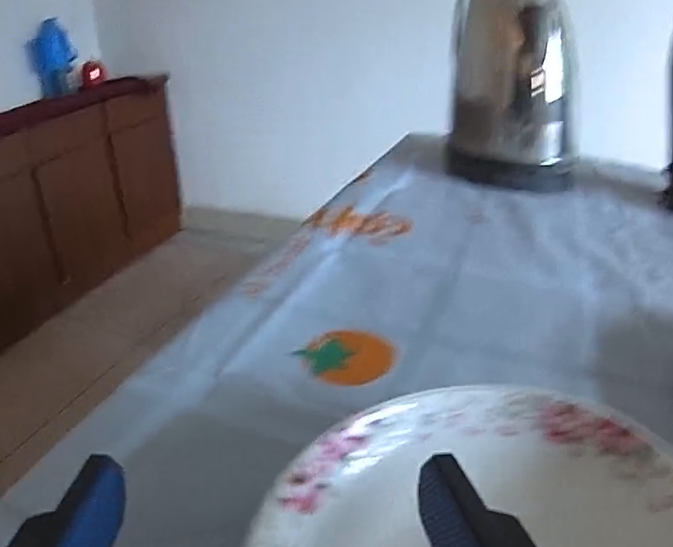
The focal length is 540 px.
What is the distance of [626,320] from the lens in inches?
13.16

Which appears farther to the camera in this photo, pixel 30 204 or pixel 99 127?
pixel 99 127

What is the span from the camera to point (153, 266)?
7.322ft

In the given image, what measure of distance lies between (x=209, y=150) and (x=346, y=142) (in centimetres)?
67.5

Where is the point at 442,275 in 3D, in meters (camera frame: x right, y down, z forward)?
(0.079, 0.001, 0.389)

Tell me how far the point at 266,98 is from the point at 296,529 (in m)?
2.14

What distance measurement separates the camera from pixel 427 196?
0.54 meters

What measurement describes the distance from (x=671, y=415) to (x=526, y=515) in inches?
5.02

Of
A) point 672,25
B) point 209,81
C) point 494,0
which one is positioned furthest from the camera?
point 209,81

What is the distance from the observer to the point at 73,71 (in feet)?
6.76

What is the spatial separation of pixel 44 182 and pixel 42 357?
647 millimetres

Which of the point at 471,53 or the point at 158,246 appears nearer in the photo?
the point at 471,53

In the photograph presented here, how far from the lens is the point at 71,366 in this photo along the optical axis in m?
1.61

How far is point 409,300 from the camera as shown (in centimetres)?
35.9

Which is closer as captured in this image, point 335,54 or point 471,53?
point 471,53

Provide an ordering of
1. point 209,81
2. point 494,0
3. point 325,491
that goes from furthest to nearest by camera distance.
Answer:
point 209,81 > point 494,0 > point 325,491

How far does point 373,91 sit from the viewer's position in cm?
194.3

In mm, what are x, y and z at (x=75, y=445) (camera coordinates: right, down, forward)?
(-130, 85, 234)

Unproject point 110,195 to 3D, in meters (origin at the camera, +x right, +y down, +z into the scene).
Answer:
(-0.934, -0.342, 2.068)

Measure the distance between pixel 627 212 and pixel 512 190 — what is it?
5.27 inches

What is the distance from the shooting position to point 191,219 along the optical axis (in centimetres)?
254.9

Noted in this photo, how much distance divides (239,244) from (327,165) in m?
0.57

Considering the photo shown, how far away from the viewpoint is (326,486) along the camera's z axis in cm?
18.3
